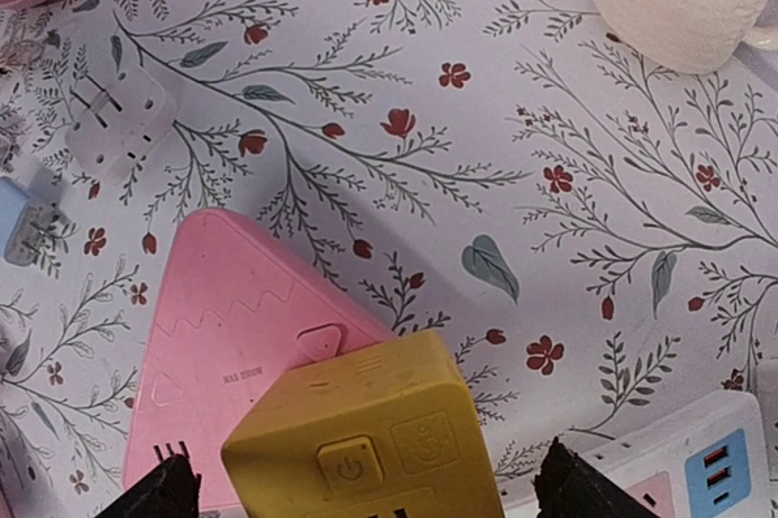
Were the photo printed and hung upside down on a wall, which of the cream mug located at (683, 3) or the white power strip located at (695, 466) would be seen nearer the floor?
the cream mug

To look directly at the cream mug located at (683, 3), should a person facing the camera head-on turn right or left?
left

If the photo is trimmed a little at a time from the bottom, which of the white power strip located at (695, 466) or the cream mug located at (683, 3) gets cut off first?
the white power strip

